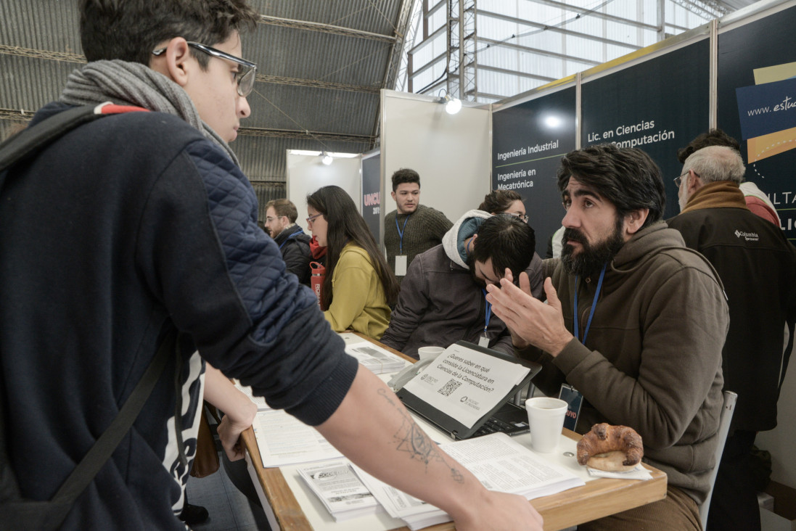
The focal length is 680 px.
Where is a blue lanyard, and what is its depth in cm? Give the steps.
Location: (592, 305)
Opposite edges: (577, 338), (606, 262)
Span in pixels = √((606 − 577)² + (338 − 262)²) = 81 px
True span ≈ 17.6 cm
Distance from the camera = focal length × true span / span in pixels = 680 × 17.6 / 81 = 147.8 cm
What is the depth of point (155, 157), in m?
0.665
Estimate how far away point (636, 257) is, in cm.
141.0
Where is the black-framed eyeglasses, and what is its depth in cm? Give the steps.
Location: (239, 75)
Opposite edges: (158, 48), (255, 79)
Span in pixels = √((255 − 158)² + (79 − 48)²) = 102 px
True span ≈ 13.2 cm
Distance from the camera = focal length × true span / span in pixels = 680 × 13.2 / 102 = 88.0 cm
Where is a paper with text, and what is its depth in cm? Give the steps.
Location: (466, 382)
Opposite edges: (405, 389), (524, 376)
Span in pixels = √((524 − 405)² + (389 − 376)²) = 120 px
True span ≈ 23.2 cm
Distance from the camera = focal length × true span / span in pixels = 680 × 23.2 / 120 = 131.5 cm
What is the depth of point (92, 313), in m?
0.668
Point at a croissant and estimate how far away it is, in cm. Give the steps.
Location: (610, 448)
Opposite edges: (577, 448), (643, 448)
Span in pixels = 643 − 577 = 66 px
True span ≈ 10.5 cm
Distance from the camera = focal length × true span / span in pixels = 680 × 10.5 / 66 = 108.2 cm
